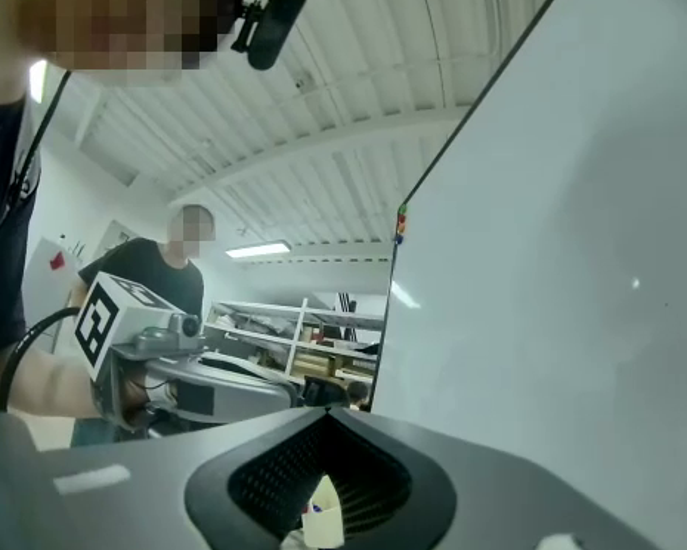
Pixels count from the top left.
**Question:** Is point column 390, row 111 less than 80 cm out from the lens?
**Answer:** No

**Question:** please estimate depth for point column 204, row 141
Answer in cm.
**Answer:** Around 180.8 cm

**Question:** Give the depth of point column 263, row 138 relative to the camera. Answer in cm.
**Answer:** Around 176.5 cm

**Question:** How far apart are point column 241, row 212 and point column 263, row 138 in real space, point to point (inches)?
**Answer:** Around 50.2 in

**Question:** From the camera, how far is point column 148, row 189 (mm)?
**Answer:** Around 2306 mm

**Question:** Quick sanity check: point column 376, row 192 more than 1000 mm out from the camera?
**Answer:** Yes

